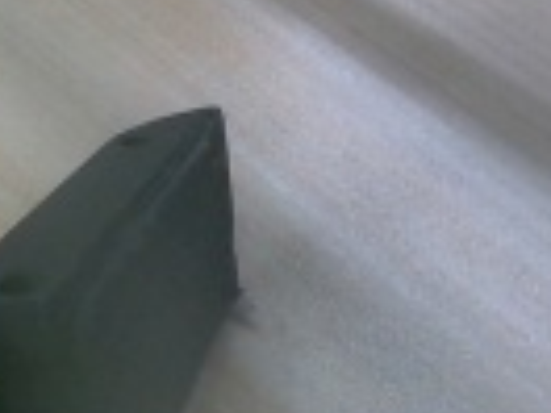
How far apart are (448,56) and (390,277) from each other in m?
0.031

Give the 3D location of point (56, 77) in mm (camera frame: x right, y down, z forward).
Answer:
(-28, -17, 127)

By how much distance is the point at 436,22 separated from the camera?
0.118 m

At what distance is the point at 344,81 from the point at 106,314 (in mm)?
57

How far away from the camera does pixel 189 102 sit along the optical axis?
121 millimetres

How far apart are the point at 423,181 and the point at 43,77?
2.07 inches

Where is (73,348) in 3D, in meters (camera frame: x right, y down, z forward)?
(-0.013, 0.009, 0.066)

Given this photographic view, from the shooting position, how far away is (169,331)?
82 mm

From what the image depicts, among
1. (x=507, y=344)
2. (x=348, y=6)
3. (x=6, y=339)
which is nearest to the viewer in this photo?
(x=6, y=339)

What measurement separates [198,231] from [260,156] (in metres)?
0.030

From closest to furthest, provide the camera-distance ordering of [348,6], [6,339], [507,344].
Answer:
[6,339] → [507,344] → [348,6]

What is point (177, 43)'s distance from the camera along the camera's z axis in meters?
0.125

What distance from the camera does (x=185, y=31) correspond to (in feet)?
0.412

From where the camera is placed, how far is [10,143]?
0.124m

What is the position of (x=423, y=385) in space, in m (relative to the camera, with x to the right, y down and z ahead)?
(0.016, 0.020, 0.101)

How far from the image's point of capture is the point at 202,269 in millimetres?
88

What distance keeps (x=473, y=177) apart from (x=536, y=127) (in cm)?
1.0

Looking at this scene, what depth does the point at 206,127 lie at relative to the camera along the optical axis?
0.090 metres

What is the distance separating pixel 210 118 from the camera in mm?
91

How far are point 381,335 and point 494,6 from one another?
0.153 feet

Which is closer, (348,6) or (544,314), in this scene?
(544,314)

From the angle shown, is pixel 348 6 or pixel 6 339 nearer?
pixel 6 339
